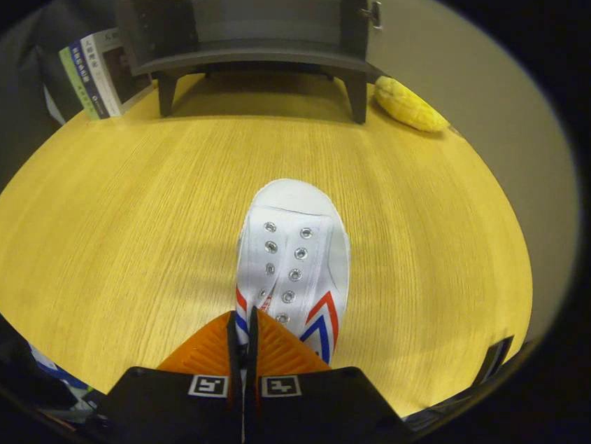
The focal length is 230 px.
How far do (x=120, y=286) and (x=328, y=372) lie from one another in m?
0.185

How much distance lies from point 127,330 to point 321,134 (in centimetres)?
33.7

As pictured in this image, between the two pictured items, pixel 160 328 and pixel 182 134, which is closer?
pixel 160 328

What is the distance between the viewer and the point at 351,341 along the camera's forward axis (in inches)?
6.09

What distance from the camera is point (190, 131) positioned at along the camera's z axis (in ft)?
0.904

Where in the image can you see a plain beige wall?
[494,103]

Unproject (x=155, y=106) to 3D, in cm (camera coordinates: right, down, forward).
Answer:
(-25.0, -25.9, 32.2)

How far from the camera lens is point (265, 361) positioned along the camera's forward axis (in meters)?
0.087

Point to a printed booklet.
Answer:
(98,72)

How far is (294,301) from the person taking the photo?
0.139 meters

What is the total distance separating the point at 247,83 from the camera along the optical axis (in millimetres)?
385

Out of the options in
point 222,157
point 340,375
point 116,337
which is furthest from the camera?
point 222,157

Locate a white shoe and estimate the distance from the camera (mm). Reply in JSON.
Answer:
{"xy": [294, 258], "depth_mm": 146}

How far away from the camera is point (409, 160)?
28.3 cm

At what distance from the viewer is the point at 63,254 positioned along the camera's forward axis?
0.493ft

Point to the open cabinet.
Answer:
[252,26]

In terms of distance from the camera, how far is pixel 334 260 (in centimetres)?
14.9

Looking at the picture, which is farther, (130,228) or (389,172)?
(389,172)

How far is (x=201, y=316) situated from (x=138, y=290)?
0.062 metres

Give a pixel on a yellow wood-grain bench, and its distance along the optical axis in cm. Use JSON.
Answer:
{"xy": [130, 243], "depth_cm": 17.5}

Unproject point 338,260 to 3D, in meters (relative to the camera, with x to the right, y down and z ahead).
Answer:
(0.029, 0.029, 0.150)

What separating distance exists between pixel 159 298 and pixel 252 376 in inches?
4.87
